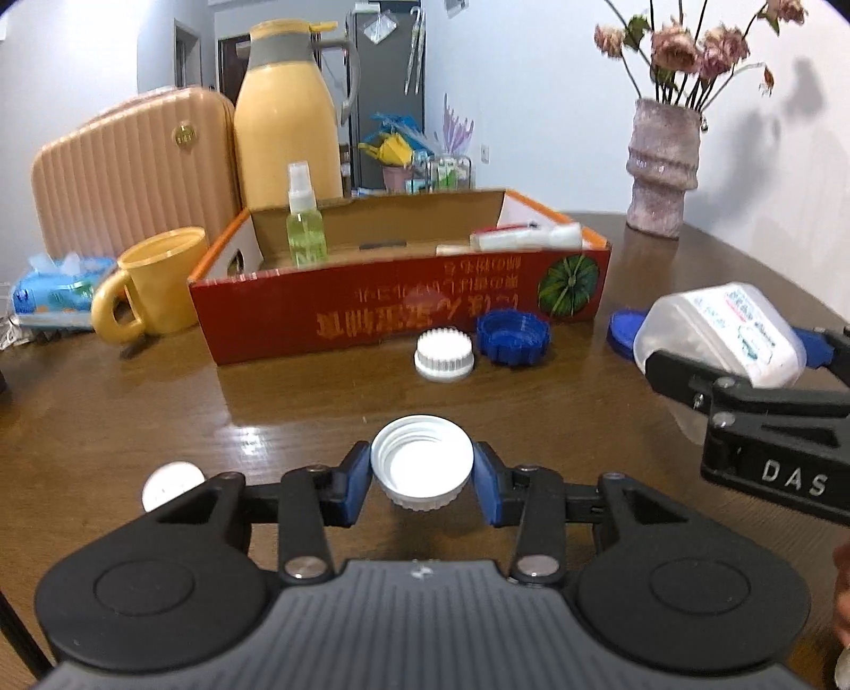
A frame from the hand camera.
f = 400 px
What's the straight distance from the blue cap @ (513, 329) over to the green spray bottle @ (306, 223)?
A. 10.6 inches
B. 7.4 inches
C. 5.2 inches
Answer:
B
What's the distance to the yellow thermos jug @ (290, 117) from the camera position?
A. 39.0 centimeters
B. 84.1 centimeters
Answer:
A
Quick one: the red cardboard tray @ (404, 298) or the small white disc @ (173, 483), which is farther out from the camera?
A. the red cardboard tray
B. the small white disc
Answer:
A
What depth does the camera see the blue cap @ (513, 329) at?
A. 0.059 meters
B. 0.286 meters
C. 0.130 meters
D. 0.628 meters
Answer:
B
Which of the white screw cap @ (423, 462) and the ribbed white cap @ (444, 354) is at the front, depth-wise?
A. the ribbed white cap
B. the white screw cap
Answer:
B
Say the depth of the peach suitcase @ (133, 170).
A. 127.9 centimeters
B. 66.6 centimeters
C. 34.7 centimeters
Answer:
C
